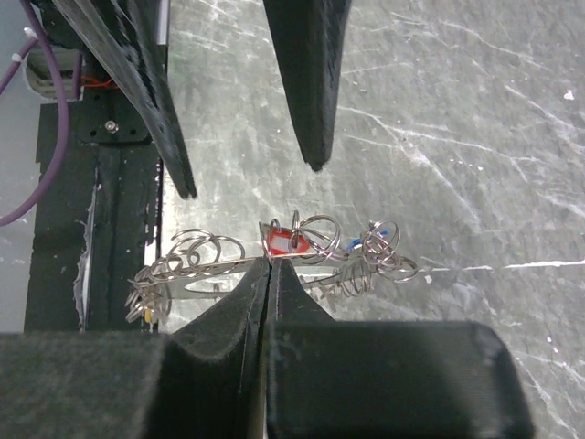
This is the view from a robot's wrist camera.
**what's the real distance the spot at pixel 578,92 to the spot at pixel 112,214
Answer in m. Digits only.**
0.504

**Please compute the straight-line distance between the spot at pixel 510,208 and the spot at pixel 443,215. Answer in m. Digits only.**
0.068

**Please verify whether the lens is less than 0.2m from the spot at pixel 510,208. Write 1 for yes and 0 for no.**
0

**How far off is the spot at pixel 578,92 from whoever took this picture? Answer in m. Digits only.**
0.426

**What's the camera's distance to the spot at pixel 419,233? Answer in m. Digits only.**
0.387

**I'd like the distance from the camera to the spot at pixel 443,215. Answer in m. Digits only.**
0.392

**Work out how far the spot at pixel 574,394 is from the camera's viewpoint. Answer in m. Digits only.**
0.356

